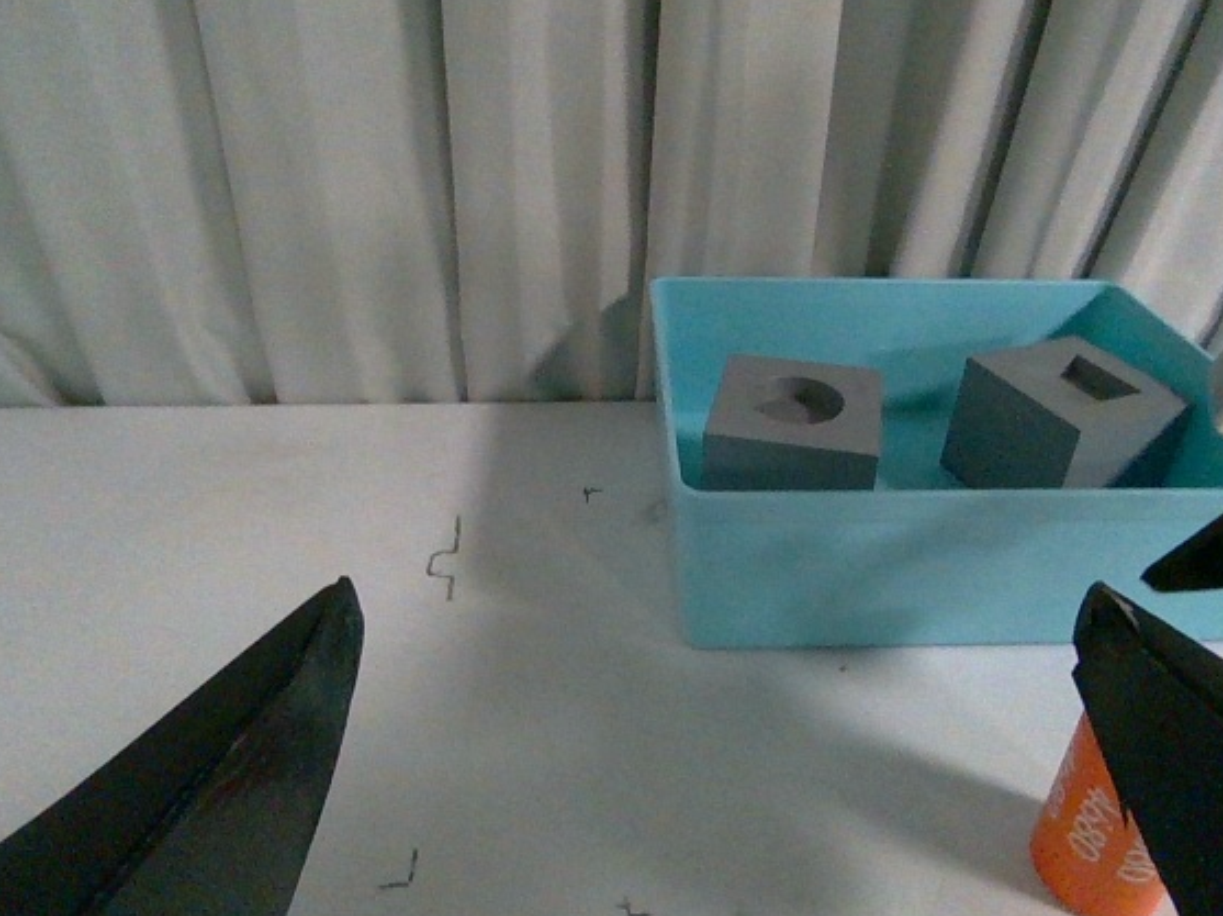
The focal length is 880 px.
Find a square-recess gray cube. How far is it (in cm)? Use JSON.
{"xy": [793, 427], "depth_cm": 43.8}
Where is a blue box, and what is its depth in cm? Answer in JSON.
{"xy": [907, 561], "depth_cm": 40.0}
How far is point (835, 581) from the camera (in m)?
0.41
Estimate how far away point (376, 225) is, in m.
0.55
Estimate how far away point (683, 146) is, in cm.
52.0
